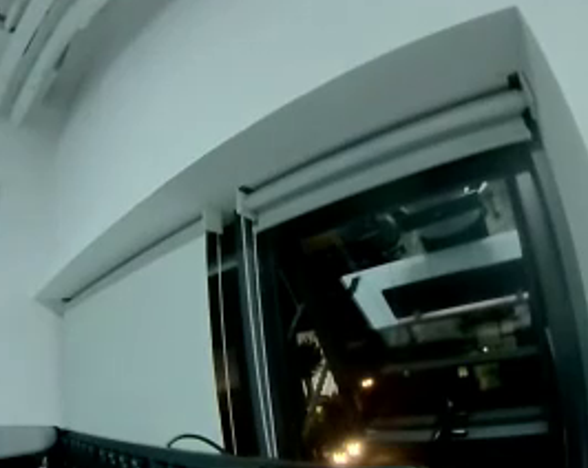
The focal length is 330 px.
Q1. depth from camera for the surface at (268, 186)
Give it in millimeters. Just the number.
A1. 893

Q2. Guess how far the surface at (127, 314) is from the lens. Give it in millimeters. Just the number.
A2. 1168

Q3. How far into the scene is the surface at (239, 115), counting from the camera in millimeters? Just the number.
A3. 753

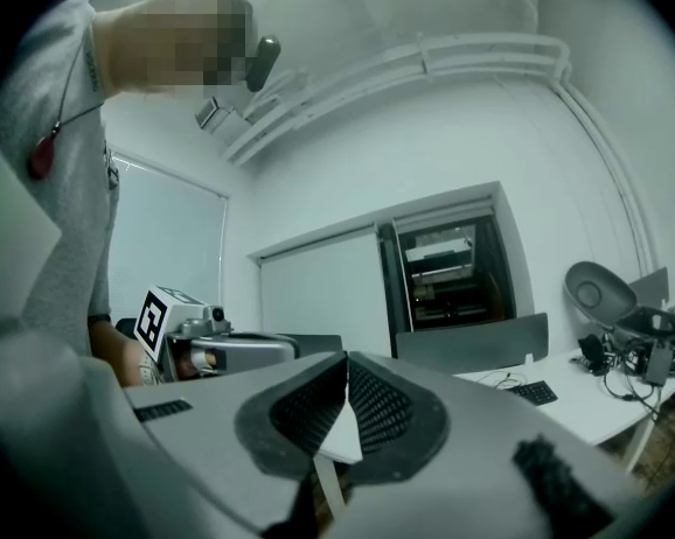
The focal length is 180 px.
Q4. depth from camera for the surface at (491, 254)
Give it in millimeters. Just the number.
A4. 1004

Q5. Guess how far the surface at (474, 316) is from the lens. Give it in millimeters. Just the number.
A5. 1039

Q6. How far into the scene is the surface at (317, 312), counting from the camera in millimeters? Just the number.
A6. 1395

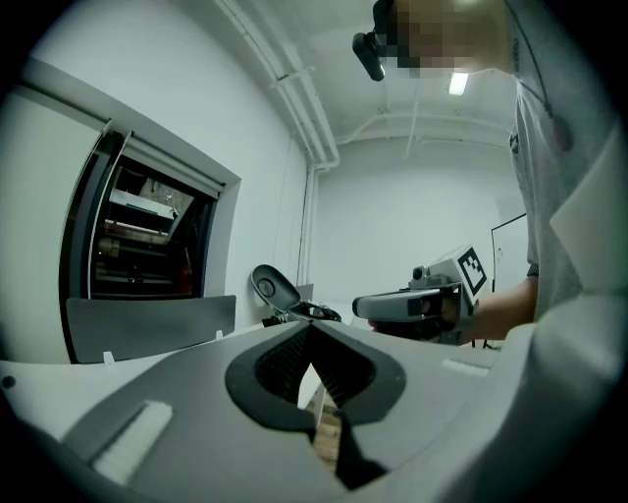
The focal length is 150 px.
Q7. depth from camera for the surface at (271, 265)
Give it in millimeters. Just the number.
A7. 1333

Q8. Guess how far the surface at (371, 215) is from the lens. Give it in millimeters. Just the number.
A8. 1996

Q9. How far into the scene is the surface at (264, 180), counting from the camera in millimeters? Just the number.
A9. 1193

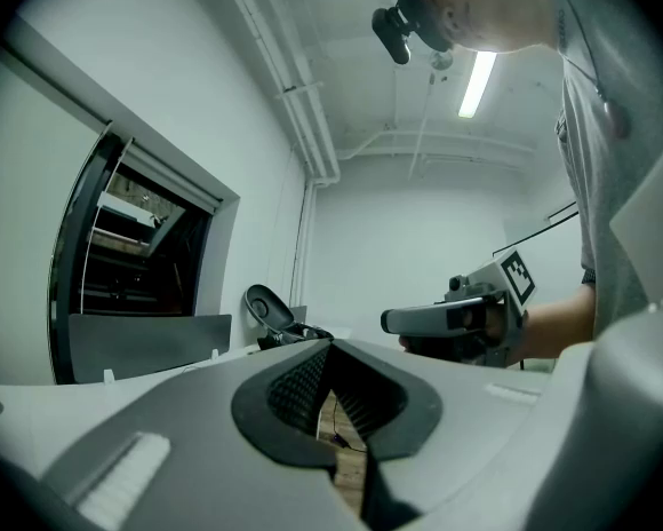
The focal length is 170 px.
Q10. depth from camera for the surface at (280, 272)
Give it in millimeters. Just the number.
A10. 1788

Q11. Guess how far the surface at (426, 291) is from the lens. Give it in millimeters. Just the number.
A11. 2063

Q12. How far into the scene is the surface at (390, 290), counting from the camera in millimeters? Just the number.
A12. 2154

